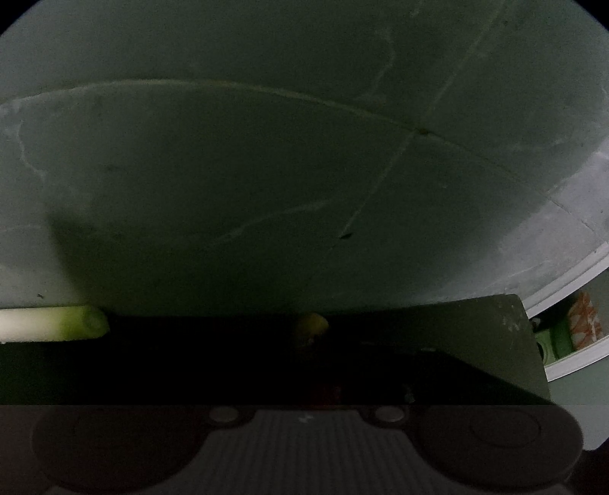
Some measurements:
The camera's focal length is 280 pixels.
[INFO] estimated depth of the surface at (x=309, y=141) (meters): 0.074
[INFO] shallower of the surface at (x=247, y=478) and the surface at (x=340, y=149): surface at (x=247, y=478)
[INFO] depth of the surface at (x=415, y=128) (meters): 0.075
